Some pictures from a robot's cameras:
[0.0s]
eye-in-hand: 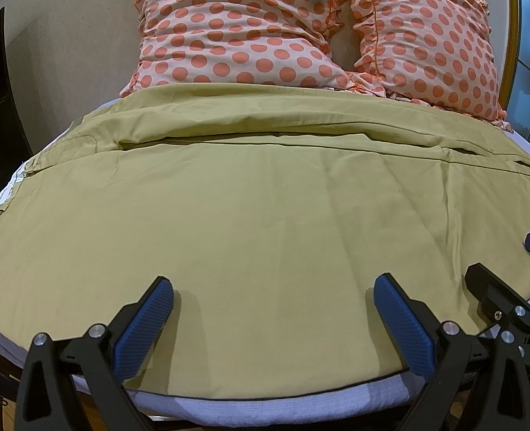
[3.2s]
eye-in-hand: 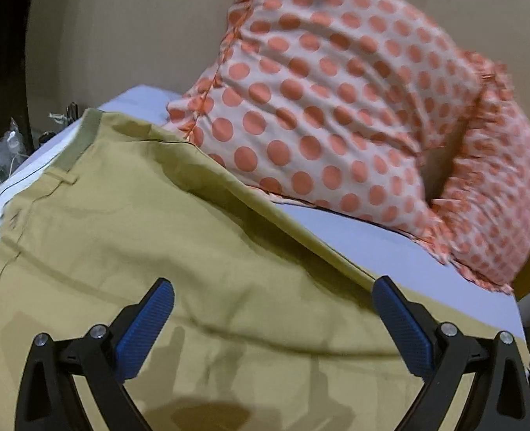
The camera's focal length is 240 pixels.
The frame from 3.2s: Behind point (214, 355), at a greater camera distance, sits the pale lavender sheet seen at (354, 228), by 15.7 centimetres.
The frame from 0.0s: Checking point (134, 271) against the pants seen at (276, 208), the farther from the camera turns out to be the pants seen at (276, 208).
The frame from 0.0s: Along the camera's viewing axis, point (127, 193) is 17.5 centimetres out.
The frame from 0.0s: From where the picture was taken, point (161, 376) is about 8.1 centimetres away.
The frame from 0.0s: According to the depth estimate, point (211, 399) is 7.6 centimetres from the camera.
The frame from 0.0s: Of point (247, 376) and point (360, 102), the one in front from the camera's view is point (247, 376).
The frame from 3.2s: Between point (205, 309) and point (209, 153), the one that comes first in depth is point (205, 309).
